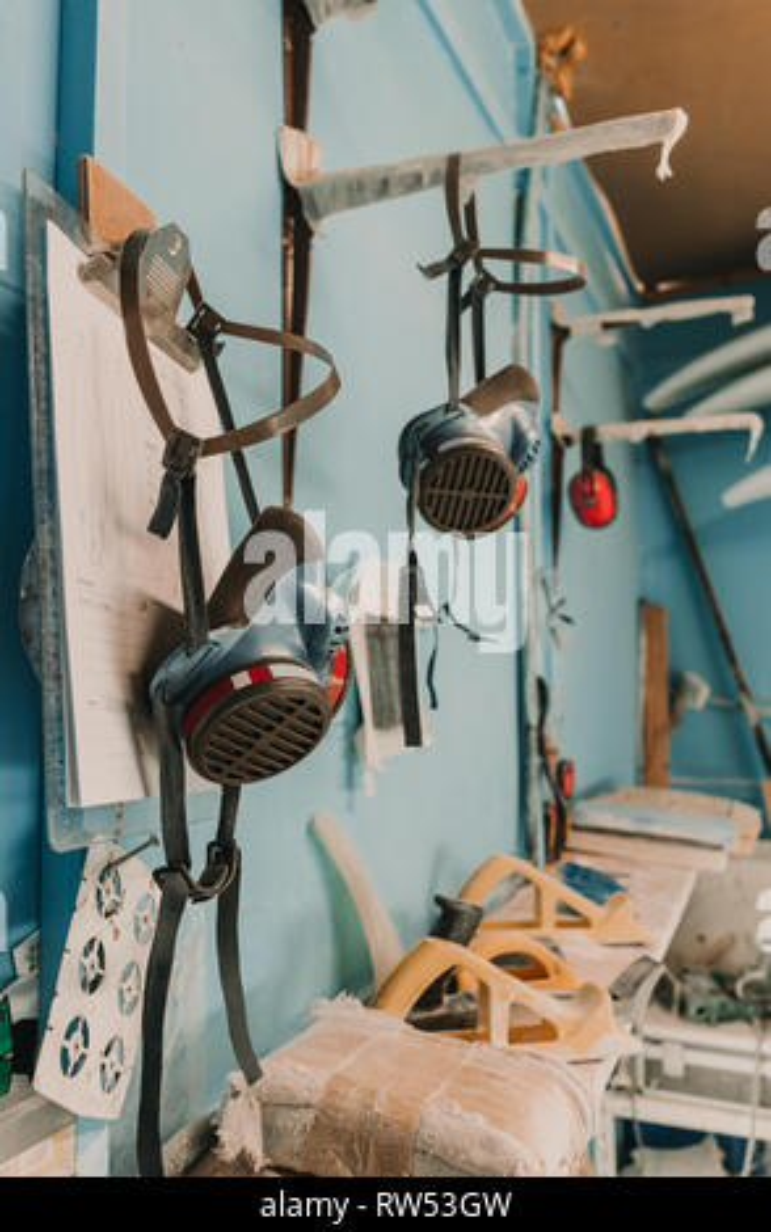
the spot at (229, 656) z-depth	59.7 cm
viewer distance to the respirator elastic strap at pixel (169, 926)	60.4 cm
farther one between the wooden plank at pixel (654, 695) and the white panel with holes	the wooden plank
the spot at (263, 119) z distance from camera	87.2 cm
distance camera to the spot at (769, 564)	249.2 cm
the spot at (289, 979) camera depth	90.1 cm
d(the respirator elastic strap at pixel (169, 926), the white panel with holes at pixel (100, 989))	7.5 cm
